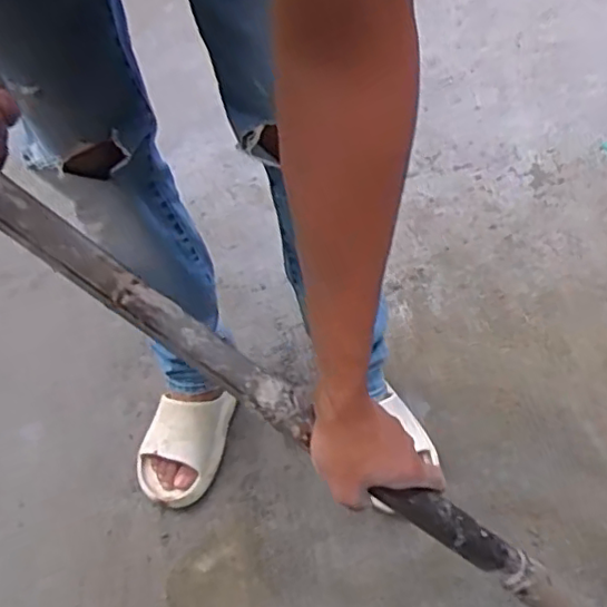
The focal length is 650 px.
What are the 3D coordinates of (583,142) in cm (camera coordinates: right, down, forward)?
(55.3, -31.3, 125.4)

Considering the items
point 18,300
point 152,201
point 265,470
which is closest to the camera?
point 152,201

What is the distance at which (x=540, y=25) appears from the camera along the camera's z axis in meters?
1.522

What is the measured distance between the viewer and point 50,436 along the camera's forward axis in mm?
1078

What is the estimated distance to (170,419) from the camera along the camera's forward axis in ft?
3.101

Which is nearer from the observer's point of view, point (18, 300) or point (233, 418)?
point (233, 418)

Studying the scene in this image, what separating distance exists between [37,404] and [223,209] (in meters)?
0.470

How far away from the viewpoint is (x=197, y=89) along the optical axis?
1.486 metres

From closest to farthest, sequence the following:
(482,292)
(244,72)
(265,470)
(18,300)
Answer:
1. (244,72)
2. (265,470)
3. (482,292)
4. (18,300)

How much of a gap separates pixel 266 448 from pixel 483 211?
0.581m

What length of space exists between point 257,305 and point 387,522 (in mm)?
451

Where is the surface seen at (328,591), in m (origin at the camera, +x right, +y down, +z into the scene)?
(0.034, 0.382, 0.829)

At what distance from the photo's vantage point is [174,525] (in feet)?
3.003

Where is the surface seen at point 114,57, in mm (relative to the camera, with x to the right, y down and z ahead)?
(-169, -222, 654)

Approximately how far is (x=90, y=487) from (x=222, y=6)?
0.693 meters

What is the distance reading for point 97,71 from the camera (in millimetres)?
635

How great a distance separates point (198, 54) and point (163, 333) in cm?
121.4

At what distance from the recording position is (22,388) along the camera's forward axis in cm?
116.6

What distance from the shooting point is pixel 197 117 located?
1445mm

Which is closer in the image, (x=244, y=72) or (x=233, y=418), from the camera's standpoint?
(x=244, y=72)

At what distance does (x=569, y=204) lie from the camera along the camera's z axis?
3.755 ft

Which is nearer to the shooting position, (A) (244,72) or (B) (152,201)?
(A) (244,72)

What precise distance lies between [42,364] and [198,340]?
81.2 cm
